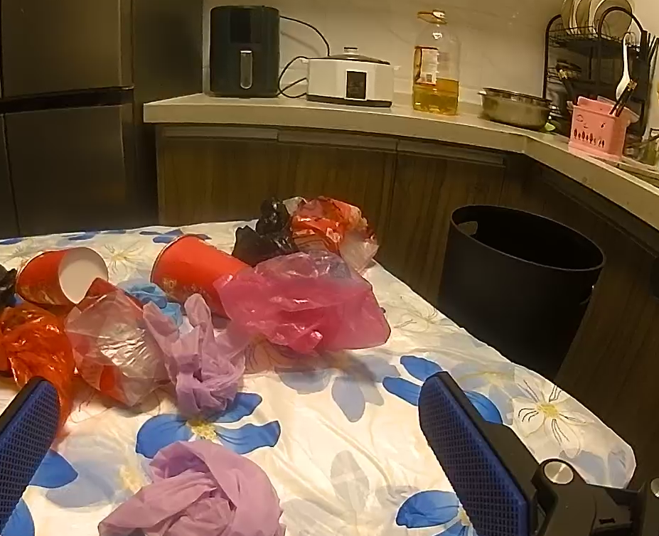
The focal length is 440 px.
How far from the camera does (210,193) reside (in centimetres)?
109.6

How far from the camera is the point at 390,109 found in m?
1.25

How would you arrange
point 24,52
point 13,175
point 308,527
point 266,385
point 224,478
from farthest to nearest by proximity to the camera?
point 13,175 → point 24,52 → point 266,385 → point 308,527 → point 224,478

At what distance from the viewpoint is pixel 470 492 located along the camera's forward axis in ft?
0.28

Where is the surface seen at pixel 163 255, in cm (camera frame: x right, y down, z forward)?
(-15.9, -1.2, 40.3)

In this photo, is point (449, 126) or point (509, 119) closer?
point (449, 126)

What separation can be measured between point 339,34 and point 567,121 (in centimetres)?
87.5

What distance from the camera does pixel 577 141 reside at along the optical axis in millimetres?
996

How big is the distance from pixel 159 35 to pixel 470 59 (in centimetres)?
109.2

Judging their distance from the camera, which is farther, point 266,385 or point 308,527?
point 266,385

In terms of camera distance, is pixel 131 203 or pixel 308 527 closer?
pixel 308 527

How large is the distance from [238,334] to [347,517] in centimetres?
16.1

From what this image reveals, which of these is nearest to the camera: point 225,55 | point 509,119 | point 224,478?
point 224,478

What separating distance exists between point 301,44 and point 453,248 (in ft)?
3.89

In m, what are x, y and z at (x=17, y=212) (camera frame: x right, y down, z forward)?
(-0.834, -0.151, 0.964)

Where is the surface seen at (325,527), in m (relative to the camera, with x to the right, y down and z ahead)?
(0.005, 0.160, 0.240)

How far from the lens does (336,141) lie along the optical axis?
1.04m

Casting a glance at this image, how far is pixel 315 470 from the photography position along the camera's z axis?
0.28 m

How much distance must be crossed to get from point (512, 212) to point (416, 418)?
426mm

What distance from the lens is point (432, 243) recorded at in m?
1.15

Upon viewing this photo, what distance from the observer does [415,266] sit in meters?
1.18

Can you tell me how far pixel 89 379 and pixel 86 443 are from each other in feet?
0.19

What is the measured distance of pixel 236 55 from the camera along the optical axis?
119.0cm
